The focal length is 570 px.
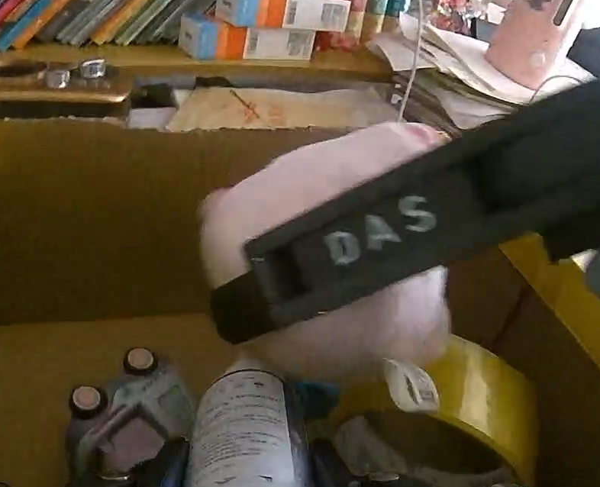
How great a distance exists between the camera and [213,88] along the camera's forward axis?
23.24 inches

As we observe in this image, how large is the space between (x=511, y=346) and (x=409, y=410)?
8.5cm

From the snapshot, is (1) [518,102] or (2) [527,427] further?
(1) [518,102]

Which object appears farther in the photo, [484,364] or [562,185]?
[484,364]

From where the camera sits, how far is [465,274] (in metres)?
0.27

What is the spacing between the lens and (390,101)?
644mm

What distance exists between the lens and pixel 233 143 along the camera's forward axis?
0.838 feet

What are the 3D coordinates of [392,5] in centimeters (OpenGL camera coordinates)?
(12.5, 31.2, -69.7)

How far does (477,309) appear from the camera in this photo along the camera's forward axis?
264 millimetres

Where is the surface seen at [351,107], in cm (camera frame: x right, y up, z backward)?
(5.8, 15.1, -61.8)

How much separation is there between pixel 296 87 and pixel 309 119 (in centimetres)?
10.2

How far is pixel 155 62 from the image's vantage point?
0.55 metres

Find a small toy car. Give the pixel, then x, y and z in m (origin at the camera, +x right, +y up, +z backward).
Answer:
[126, 412], at (-0.064, -0.062, -0.199)

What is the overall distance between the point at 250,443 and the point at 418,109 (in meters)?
0.55

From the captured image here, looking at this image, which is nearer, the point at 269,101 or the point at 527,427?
the point at 527,427

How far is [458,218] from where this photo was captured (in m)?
0.10

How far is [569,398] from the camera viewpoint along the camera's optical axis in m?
0.21

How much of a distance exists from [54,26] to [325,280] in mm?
557

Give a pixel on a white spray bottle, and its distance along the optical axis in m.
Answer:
[244,473], 0.107 m
